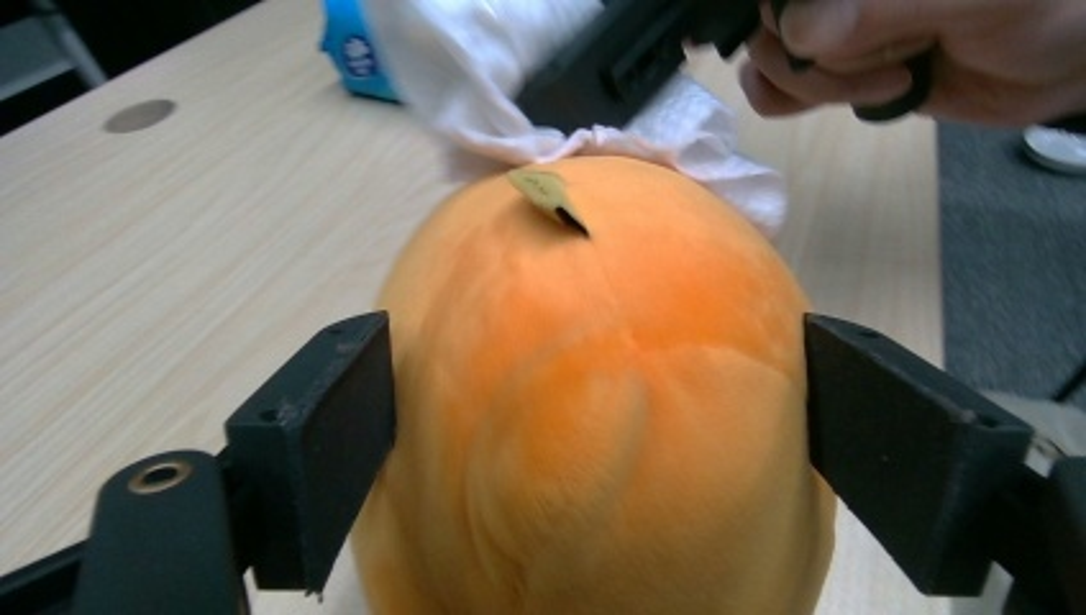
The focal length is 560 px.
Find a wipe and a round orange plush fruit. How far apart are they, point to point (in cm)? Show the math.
Wipe: pixel (462, 47), depth ≈ 11.0 cm
Round orange plush fruit: pixel (600, 485), depth ≈ 7.4 cm
Gap in the image plane ≈ 7.9 cm
Depth gap = 11.0 - 7.4 = 3.6 cm
Total distance = sqrt(gap in the image plane^2 + depth gap^2) = sqrt(7.9^2 + 3.6^2) = 8.7 cm
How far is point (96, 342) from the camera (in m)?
0.249
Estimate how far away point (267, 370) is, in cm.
22.9
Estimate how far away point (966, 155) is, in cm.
126.5
